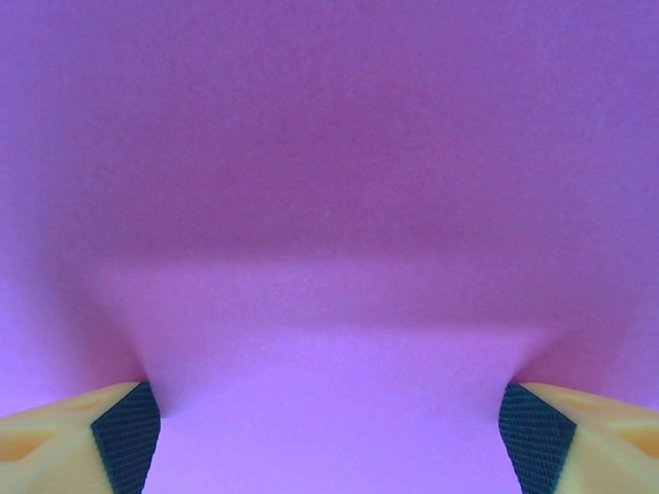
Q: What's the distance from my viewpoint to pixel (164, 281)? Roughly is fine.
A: 71 millimetres
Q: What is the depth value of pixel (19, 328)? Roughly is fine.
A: 77 millimetres
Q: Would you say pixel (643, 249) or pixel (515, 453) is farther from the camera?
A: Pixel (515, 453)
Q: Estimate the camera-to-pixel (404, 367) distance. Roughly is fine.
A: 81 millimetres
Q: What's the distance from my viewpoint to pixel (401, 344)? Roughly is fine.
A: 77 millimetres
